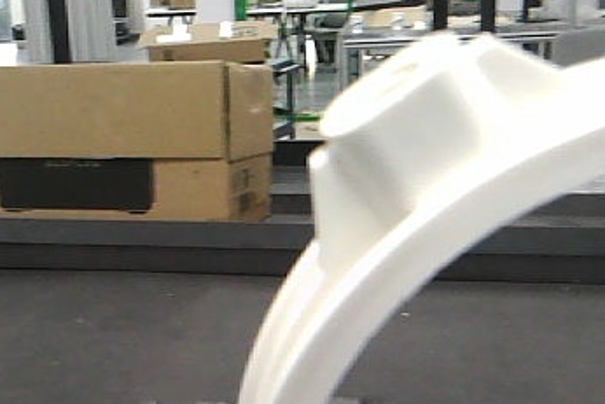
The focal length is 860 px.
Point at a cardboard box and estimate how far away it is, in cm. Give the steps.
Pixel: (46, 142)
Opposite edges: (96, 65), (96, 217)
Span in pixels = 217 - 65 = 152 px
Physical span ≈ 21.2 cm
Depth = focal length × physical span / span in pixels = 860 × 21.2 / 152 = 119.9 cm
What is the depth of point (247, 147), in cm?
120.5
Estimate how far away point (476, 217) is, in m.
0.081
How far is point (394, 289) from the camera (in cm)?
8.5
